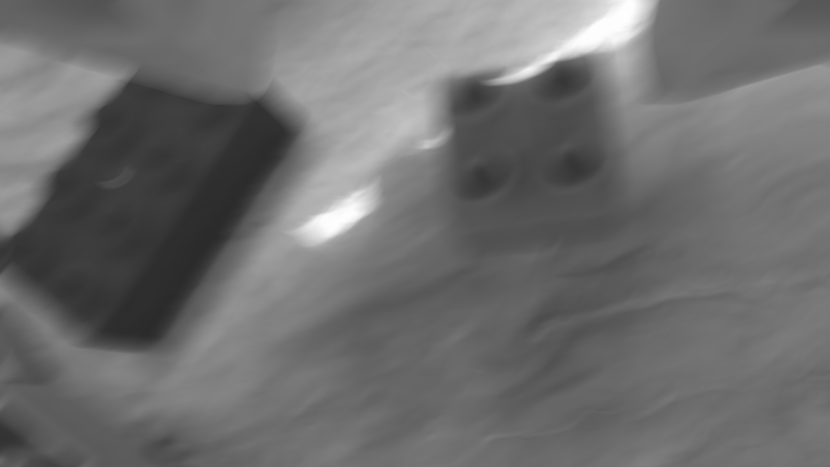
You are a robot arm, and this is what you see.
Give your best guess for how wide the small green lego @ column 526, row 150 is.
0.030 m

